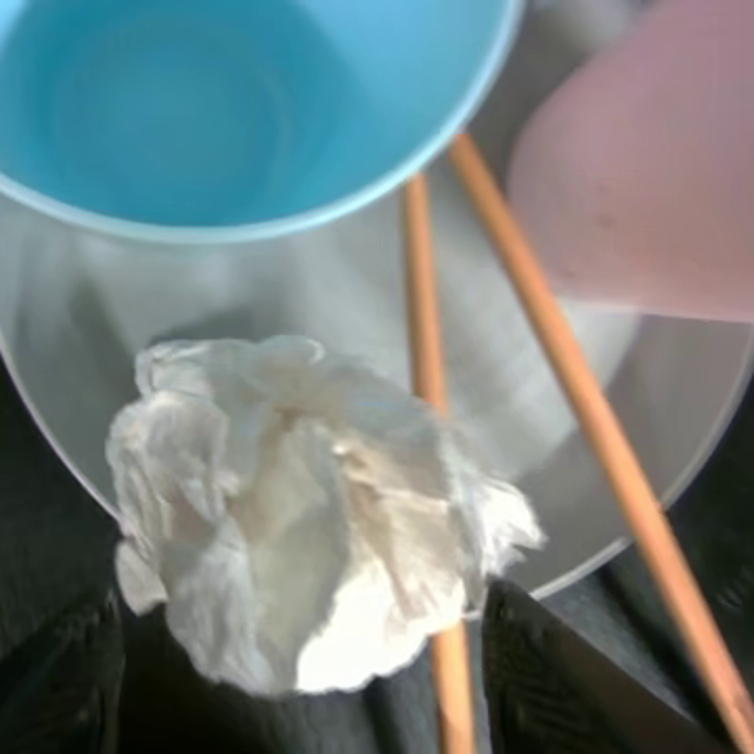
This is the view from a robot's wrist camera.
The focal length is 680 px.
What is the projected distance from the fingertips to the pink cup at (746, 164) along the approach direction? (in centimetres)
2.6
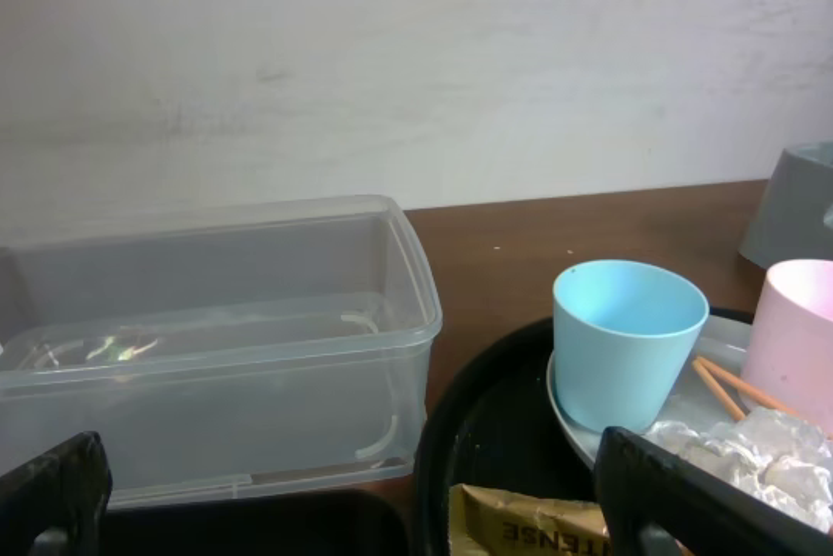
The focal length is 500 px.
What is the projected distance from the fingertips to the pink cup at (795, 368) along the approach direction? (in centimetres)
14.4
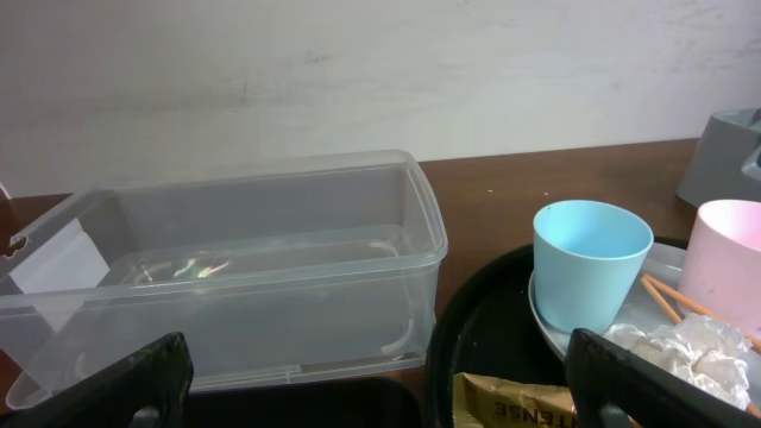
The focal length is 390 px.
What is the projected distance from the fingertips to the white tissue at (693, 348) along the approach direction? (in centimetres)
9.9
